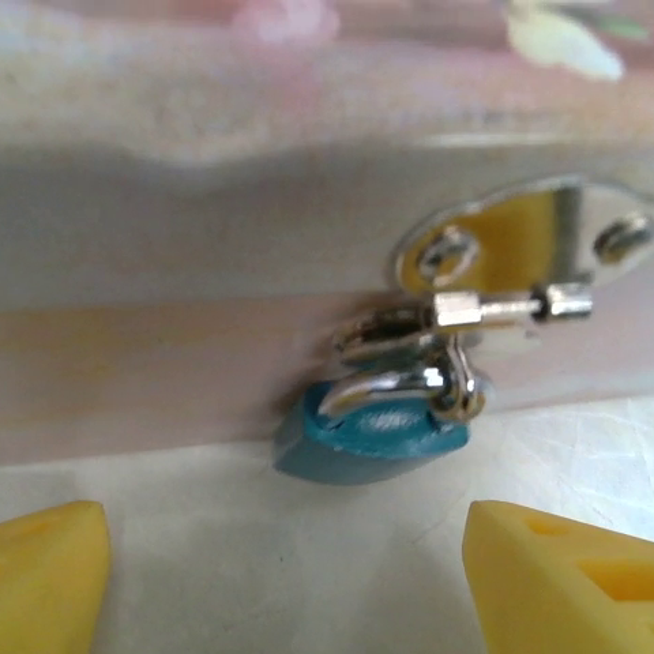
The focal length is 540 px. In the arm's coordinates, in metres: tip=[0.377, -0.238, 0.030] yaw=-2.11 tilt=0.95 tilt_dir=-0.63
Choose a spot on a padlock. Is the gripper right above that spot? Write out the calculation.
Padlock: at (379, 429)
Spot straight below the gripper: (279, 539)
Error right in the picture ~ 0.010 m
Error up in the picture ~ 0.011 m
Picture right, in the arm's axes = (cos(yaw), sin(yaw)) = (cos(-2.11), sin(-2.11)) = (-0.513, -0.858)
Picture up, in the arm's axes = (-sin(yaw), cos(yaw)) = (0.858, -0.513)
Move = error right * picture right + error up * picture up = 0.010 * (-0.513, -0.858) + 0.011 * (0.858, -0.513) = (0.004, -0.014) m
New position = tip + move = (0.377, -0.238) + (0.004, -0.014) = (0.381, -0.252) m
Distance to move = sqrt(0.004**2 + (-0.014)**2) = 0.015 m
Lined up (within 0.02 m)? 0.015 < 0.02, so yes
